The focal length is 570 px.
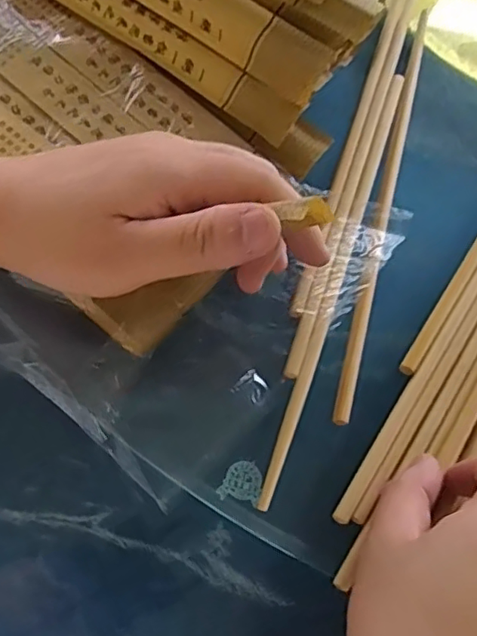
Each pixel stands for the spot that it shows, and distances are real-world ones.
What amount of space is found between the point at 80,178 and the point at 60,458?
156 mm

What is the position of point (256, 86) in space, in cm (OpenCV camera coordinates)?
(0.6, -11.7, 32.3)

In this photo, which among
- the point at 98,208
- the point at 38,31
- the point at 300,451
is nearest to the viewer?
the point at 98,208

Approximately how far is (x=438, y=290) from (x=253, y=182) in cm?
14.2

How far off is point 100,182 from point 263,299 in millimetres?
133

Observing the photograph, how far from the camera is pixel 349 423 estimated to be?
289 millimetres

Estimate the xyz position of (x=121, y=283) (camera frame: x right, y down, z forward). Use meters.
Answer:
(-0.049, -0.013, 0.234)

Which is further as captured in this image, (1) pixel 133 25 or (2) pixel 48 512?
(1) pixel 133 25

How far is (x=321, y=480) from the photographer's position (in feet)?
0.918

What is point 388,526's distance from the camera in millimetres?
233

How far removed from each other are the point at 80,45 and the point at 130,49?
2.7cm

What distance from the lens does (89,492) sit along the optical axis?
0.294 meters

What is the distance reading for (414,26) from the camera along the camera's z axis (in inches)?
15.39

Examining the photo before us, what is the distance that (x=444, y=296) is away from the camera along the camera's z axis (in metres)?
0.328

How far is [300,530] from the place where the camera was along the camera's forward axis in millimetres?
271

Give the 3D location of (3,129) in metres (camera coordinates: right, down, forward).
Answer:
(-0.125, -0.097, 0.301)

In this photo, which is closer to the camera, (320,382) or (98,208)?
(98,208)

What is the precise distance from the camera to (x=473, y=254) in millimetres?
339

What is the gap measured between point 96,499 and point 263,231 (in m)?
0.171

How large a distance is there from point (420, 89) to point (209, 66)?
0.131 metres

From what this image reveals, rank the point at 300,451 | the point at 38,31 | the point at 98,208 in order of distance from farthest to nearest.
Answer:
the point at 38,31 → the point at 300,451 → the point at 98,208

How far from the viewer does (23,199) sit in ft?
0.757

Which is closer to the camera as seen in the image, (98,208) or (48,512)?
(98,208)
